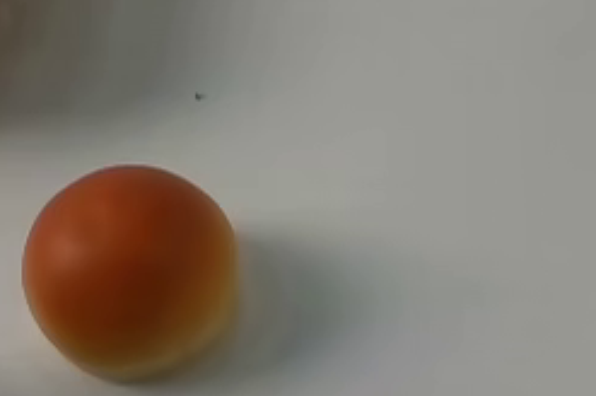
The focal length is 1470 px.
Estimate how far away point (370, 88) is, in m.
0.54
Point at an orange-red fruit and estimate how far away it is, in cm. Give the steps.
Pixel: (131, 249)
Edge pixels: (22, 274), (235, 274)
Apparent size = 235 - 22 = 213 px
True size ≈ 6.1 cm
Depth = focal length * true size / apparent size = 1470 * 6.1 / 213 = 42.1 cm
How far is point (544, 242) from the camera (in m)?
0.49
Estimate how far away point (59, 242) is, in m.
0.42
